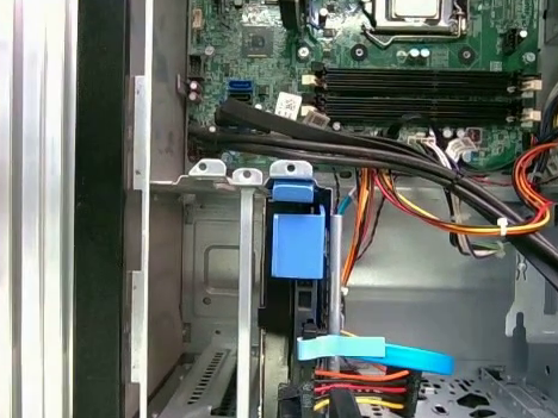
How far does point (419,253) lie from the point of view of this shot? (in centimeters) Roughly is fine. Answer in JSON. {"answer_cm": 35}
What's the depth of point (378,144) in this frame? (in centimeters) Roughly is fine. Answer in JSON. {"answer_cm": 27}
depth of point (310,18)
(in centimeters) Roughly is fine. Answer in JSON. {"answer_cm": 33}
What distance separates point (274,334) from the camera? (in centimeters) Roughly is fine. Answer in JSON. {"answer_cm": 20}
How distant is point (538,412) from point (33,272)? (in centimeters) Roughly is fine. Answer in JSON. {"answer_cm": 36}
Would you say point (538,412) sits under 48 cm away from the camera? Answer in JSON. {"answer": true}
